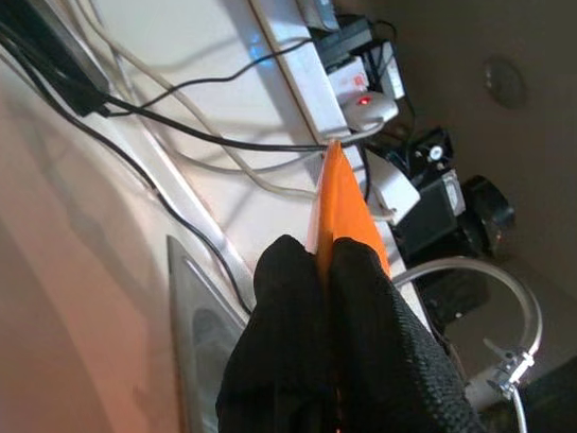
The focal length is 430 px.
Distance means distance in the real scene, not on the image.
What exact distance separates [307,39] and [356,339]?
0.45m

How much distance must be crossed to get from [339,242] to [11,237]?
7.58 inches

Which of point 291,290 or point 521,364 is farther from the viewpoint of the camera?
point 521,364

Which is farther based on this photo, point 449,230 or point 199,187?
point 449,230

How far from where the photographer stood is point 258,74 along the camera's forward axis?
499mm

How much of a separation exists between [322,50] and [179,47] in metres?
0.18

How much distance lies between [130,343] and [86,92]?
9.65 inches

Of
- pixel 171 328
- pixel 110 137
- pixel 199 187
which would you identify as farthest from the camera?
pixel 199 187

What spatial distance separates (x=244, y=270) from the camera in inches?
24.20

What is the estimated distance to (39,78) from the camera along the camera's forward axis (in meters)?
0.36

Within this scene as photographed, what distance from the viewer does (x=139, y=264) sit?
1.173 feet

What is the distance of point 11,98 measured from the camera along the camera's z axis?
0.980 feet

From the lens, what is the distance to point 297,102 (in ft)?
1.72

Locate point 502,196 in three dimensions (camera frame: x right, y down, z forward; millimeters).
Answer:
(424, -38, 861)

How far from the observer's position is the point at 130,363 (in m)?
0.26

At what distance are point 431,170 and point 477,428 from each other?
745mm

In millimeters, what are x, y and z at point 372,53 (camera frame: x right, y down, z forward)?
(109, -212, 567)

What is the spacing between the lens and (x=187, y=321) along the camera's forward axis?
1.267 ft

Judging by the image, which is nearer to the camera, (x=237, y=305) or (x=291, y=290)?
(x=291, y=290)

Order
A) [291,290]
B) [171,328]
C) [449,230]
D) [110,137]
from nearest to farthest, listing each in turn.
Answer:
1. [291,290]
2. [171,328]
3. [110,137]
4. [449,230]

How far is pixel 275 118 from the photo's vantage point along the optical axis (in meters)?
0.53

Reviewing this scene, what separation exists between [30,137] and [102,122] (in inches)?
6.19

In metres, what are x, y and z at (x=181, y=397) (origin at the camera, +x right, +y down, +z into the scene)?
(-0.076, 0.129, 0.298)
